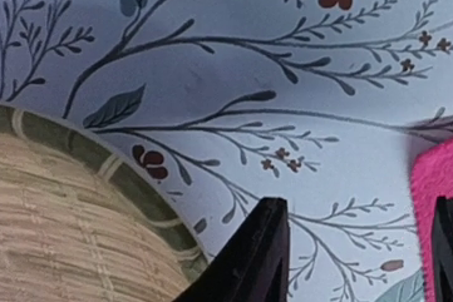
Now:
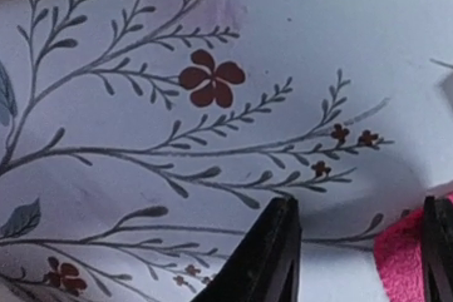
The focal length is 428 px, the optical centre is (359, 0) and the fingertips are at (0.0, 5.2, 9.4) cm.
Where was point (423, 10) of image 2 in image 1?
out of view
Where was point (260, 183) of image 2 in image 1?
[359, 73]
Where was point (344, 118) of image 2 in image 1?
[429, 27]
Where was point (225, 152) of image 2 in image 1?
[337, 45]
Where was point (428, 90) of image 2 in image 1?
out of view
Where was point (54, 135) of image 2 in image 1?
[181, 26]
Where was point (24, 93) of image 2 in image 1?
out of view
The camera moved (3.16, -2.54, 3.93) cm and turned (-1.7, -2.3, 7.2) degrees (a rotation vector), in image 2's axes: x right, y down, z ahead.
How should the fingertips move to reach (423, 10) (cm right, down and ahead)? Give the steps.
In image 1: out of view, so can't triangulate
Depth ≈ 9.4 cm
Right of the camera = (x − centre x) × depth / focal length = (423 − 359) × 9.4 / 428 = 1.4 cm
Down from the camera = (y − centre y) × depth / focal length = (10 − 0) × 9.4 / 428 = 0.2 cm
Offset = (right, down, depth) − fingertips = (1.4, 0.2, 9.4) − (0.0, 5.2, 9.4) = (1.4, -5.0, 0.0) cm
Between the fingers? no
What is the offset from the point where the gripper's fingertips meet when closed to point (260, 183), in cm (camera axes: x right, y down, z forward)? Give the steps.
In image 1: (359, 73)
Lens distortion: too large to triangulate
Depth ≈ 9.4 cm
Right of the camera ≈ -2.4 cm
Down from the camera ≈ 4.4 cm
Offset = (right, down, depth) − fingertips = (-2.4, 4.4, 9.4) − (0.0, 5.2, 9.4) = (-2.4, -0.8, 0.0) cm
Between the fingers? maybe
